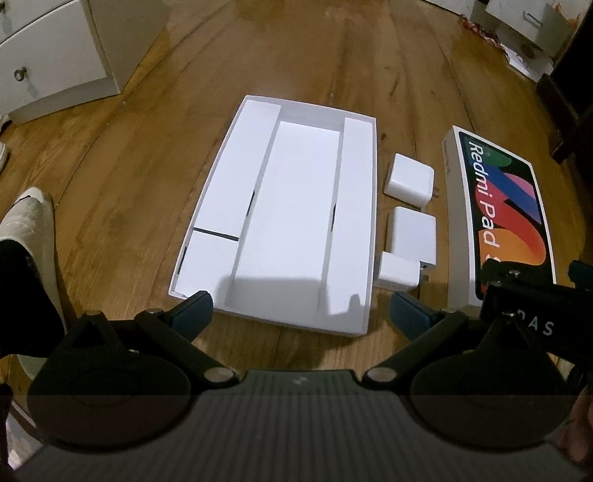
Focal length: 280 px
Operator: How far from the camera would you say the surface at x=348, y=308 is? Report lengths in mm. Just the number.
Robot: 226
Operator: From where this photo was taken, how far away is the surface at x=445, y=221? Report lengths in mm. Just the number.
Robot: 303
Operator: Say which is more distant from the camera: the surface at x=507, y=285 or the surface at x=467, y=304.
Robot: surface at x=467, y=304
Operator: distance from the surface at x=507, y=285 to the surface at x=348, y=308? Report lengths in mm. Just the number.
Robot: 134
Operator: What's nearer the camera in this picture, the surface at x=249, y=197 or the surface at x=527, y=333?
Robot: surface at x=527, y=333
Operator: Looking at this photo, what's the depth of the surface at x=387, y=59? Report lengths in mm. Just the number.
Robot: 444
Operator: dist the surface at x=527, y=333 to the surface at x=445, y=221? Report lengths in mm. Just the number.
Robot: 264
